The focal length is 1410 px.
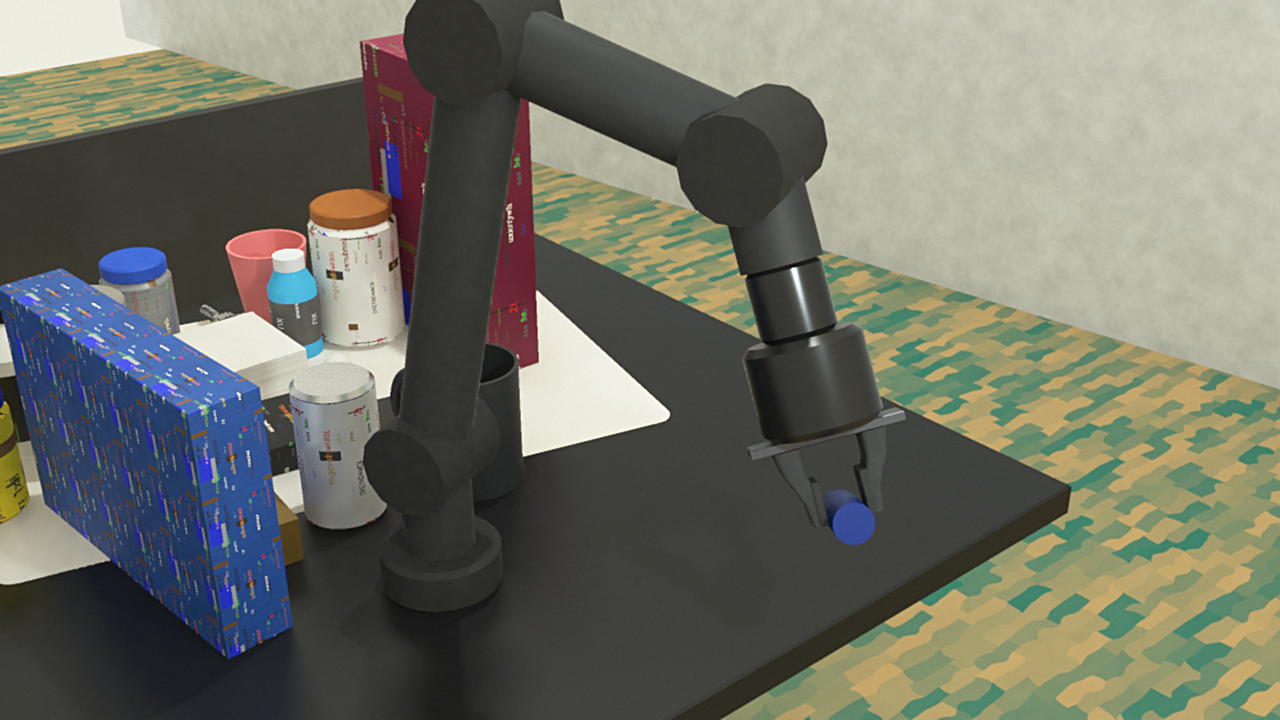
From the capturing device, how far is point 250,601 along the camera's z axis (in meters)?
0.980

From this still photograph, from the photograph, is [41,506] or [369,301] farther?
[369,301]

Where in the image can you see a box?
(151,456)

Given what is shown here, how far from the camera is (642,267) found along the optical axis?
12.107 ft

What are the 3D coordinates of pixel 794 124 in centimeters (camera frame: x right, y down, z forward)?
(9.2, -14.0, 84.2)

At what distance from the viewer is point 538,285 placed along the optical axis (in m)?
1.564

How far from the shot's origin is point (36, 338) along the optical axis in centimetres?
104.8

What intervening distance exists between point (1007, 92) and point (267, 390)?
2391mm

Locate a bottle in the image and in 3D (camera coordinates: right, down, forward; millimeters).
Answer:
(295, 301), at (-334, -57, 1371)

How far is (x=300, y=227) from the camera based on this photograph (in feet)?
6.125

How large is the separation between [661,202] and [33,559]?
3.140 meters

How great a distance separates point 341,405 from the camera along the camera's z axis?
1.074 meters

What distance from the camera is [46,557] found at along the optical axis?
3.593ft

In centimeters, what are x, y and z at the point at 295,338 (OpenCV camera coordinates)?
(-33.9, -2.1, 138.7)

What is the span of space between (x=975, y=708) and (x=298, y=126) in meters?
1.304

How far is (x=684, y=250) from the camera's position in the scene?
3794 mm

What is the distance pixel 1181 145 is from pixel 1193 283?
0.311 metres

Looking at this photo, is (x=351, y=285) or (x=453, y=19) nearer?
(x=453, y=19)

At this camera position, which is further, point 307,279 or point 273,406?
point 307,279
